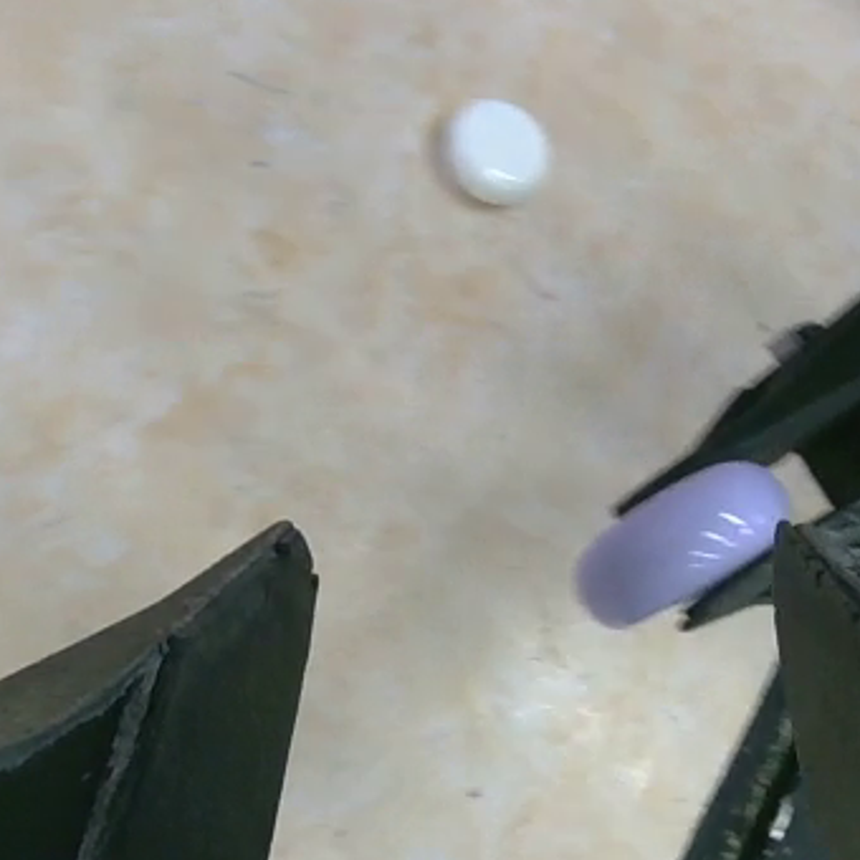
[request] Wiping the photo from its right edge toward its left edge, which gets reached sooner, the white disc at (494, 142) or the pale purple round disc at (709, 524)?
[reply] The pale purple round disc
[request] The pale purple round disc at (709, 524) gets reached by a sideways scan starting at the image centre if the scan goes which way, left or right?
[reply] Right
[request] Were the two exactly the same model, which would appear bigger in this gripper's view, the pale purple round disc at (709, 524) or the white disc at (494, 142)?
[reply] The pale purple round disc
